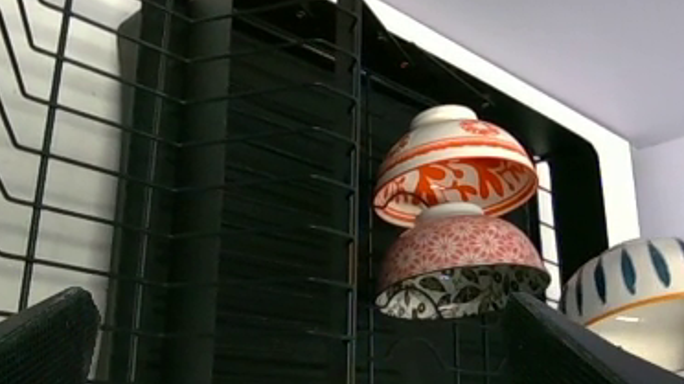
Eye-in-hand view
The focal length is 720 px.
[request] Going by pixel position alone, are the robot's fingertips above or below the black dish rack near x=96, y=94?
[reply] Below.
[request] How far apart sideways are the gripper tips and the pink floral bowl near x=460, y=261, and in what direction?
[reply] Right by 8.4 centimetres.
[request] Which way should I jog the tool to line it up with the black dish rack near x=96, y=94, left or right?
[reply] Left.
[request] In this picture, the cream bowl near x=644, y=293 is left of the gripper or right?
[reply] Right.
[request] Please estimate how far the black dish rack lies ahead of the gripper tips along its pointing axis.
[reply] 25.7 centimetres.
